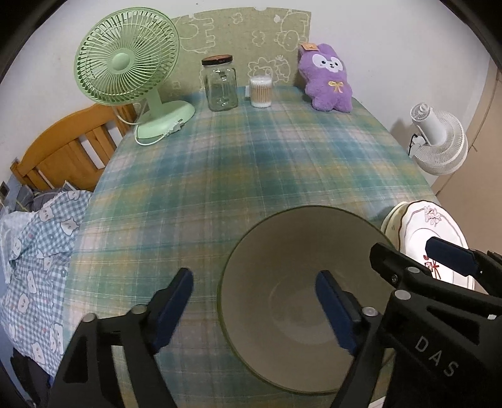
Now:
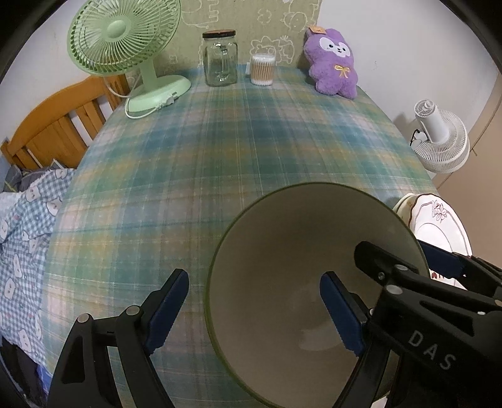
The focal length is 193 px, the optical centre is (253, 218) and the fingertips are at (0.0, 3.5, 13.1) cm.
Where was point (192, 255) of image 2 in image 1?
[205, 271]
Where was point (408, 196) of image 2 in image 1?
[400, 205]
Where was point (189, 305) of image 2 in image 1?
[203, 313]
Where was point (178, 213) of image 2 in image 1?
[191, 234]
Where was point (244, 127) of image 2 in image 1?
[247, 151]
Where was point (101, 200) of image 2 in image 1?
[120, 224]
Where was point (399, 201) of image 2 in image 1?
[392, 211]
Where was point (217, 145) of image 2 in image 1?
[223, 170]
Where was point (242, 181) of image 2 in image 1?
[247, 203]
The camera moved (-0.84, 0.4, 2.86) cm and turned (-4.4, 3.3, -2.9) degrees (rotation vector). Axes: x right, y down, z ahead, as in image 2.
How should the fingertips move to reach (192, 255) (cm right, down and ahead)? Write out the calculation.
Match in image 1: (205, 271)
Lens distortion: small
Without the rotation = (205, 271) rotated by (4.4, -3.3, 2.9) degrees = (192, 253)
Disparity in y = 253 − 255 = -2 px, too small to triangulate
Depth by eye ≈ 18.4 cm
Right of the camera ≈ -6.1 cm
Down from the camera ≈ 3.7 cm
Offset = (right, down, depth) − fingertips = (-6.1, 3.7, 18.4) − (0.0, 3.5, 13.1) = (-6.1, 0.2, 5.3) cm
Between the fingers? no
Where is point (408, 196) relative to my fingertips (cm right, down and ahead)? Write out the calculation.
Match in image 1: (400, 205)
Lens distortion: too large to triangulate
Depth by eye ≈ 18.6 cm
Right of the camera ≈ 19.7 cm
Down from the camera ≈ -2.8 cm
Offset = (right, down, depth) − fingertips = (19.7, -2.8, 18.6) − (0.0, 3.5, 13.1) = (19.7, -6.3, 5.5) cm
Between the fingers? no
